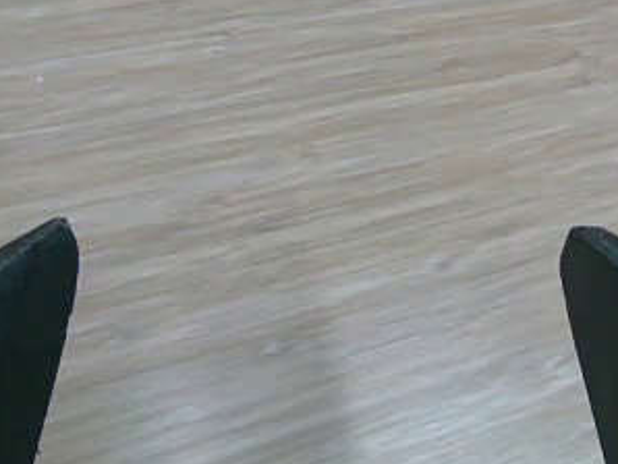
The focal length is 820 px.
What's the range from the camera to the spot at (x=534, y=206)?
Estimated at 30.2 cm.
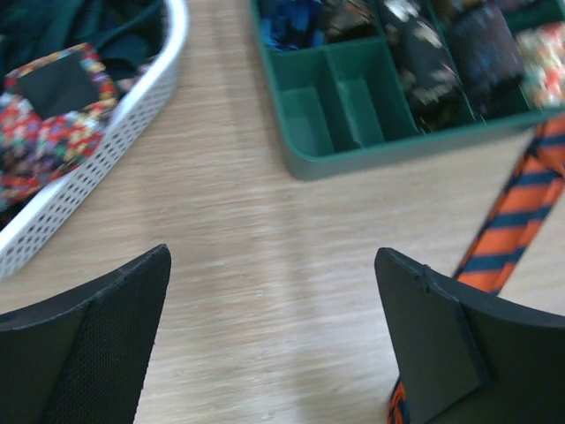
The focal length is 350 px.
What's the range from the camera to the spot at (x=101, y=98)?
Estimated at 25.5 cm.
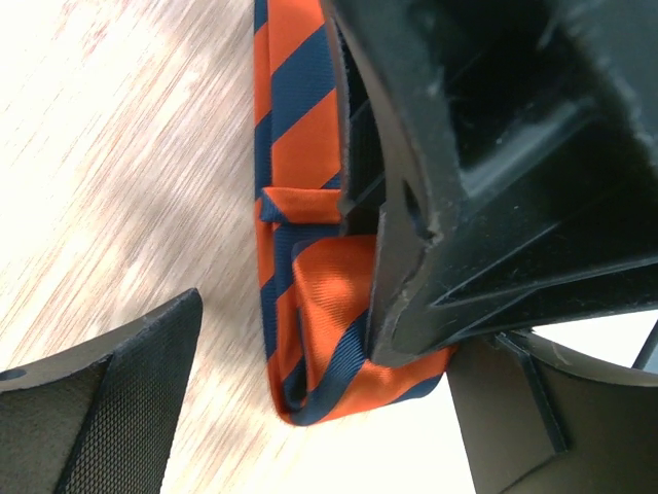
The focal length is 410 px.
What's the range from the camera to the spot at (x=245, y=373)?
Estimated at 15.6 cm.
